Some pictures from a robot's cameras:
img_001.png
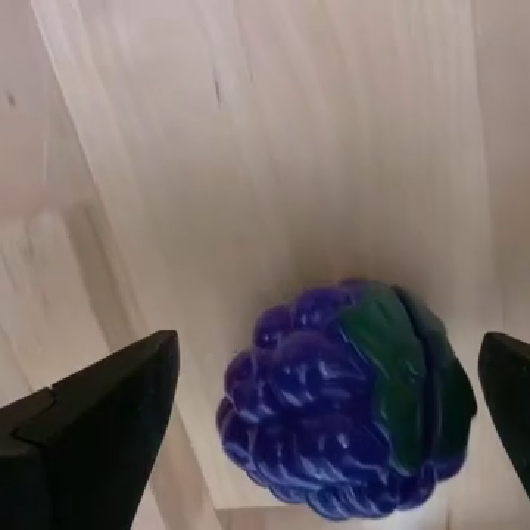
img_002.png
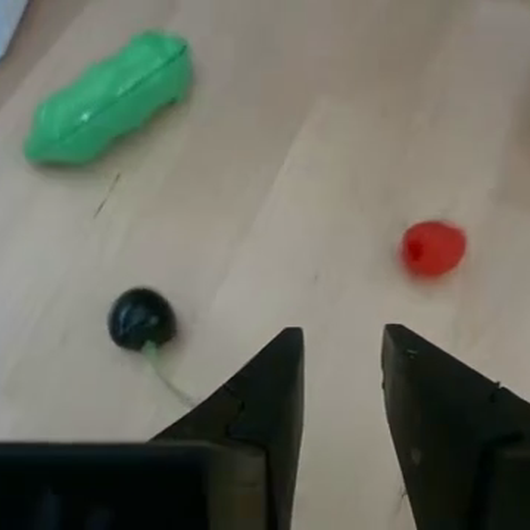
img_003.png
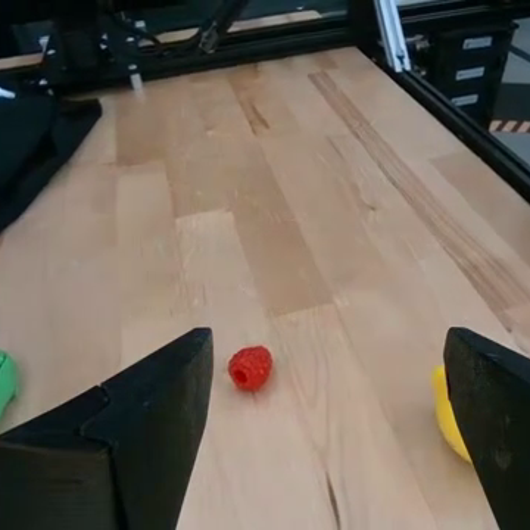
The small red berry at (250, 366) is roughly 2.5 centimeters across.
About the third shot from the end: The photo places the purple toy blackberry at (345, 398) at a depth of 8.2 centimeters.
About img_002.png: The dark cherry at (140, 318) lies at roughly 17.1 centimeters from the camera.
